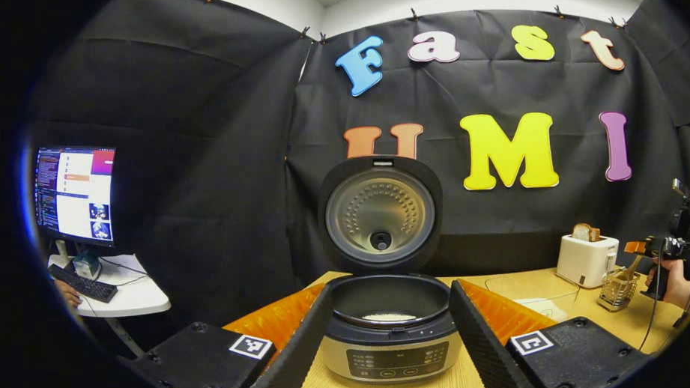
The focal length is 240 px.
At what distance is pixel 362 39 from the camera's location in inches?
36.34

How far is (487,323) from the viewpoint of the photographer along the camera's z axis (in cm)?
8.2

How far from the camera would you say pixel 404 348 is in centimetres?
19.3

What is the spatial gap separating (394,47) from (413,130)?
0.475 metres

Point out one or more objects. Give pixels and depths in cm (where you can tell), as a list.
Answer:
- rice cooker [389, 326]: 22.5 cm
- wire chopstick holder [618, 291]
- white toaster [586, 260]: 36.3 cm

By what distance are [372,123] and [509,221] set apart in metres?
0.639

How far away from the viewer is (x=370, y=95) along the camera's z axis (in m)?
0.891

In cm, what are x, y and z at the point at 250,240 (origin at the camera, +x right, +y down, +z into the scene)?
(-38.0, 20.4, 87.4)

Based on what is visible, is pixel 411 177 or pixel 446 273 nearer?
pixel 411 177

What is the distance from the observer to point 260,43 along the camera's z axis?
2.851ft

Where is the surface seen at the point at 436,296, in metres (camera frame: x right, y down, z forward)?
(0.141, 0.194, 0.336)

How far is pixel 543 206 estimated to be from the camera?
1.795ft

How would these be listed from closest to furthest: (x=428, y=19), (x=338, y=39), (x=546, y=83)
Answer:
(x=546, y=83)
(x=428, y=19)
(x=338, y=39)

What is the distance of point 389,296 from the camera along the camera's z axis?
39.4 centimetres

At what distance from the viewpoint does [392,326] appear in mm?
224

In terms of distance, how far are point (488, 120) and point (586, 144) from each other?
1.207 ft

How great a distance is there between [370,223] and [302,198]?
0.609 metres

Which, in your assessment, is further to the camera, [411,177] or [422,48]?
[422,48]
